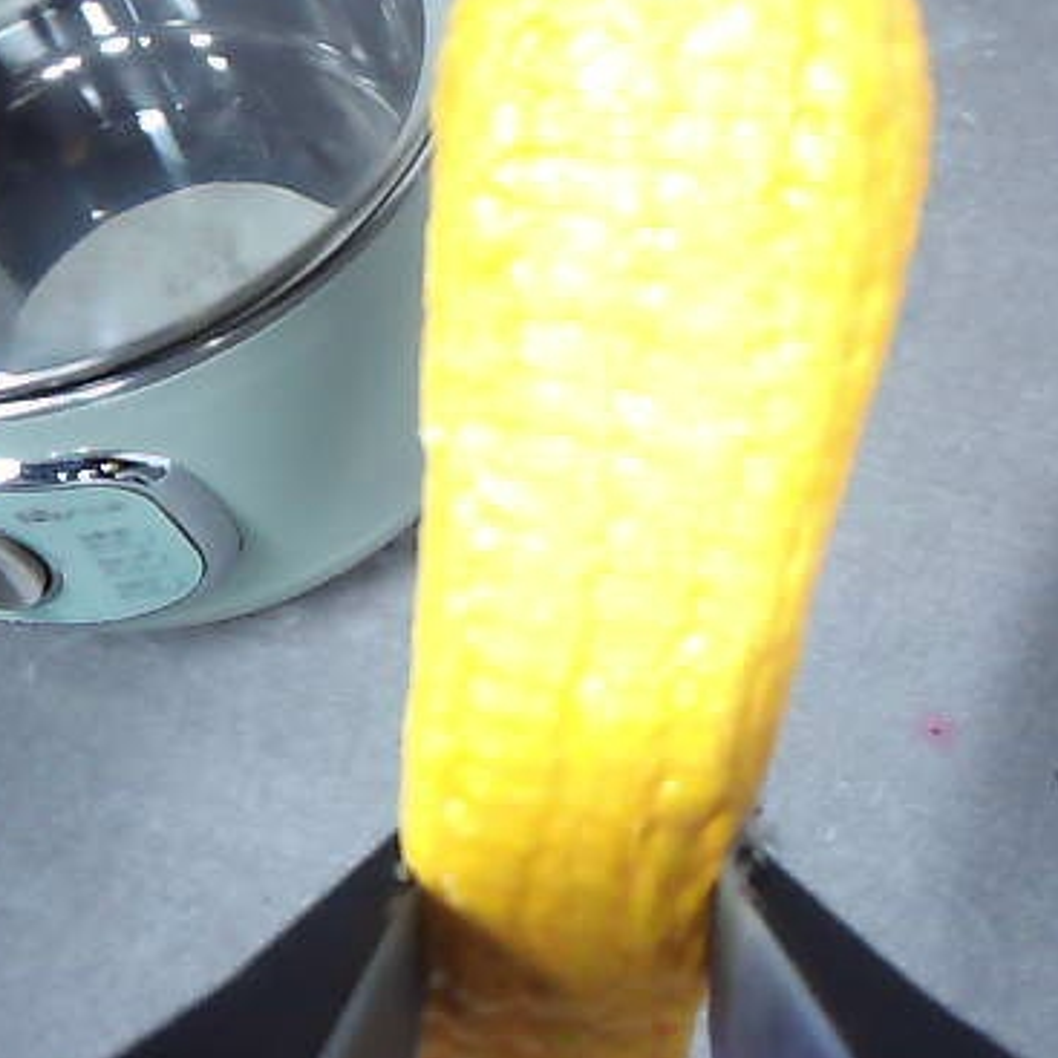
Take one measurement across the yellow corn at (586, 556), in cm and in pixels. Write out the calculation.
True span ≈ 3.3 cm
Edge pixels: (421, 545), (815, 572)
Span in the image = √((815 - 421)² + (572 - 545)²) = 395 px
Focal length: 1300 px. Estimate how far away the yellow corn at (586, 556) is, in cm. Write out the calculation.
Distance = focal length × true span / span in the image = 1300 × 3.3 / 395 = 10.9 cm
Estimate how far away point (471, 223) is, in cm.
10.0
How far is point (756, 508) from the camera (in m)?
0.10
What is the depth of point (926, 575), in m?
0.40
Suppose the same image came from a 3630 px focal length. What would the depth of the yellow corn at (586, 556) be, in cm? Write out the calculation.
Distance = focal length × true span / span in the image = 3630 × 3.3 / 395 = 30.3 cm
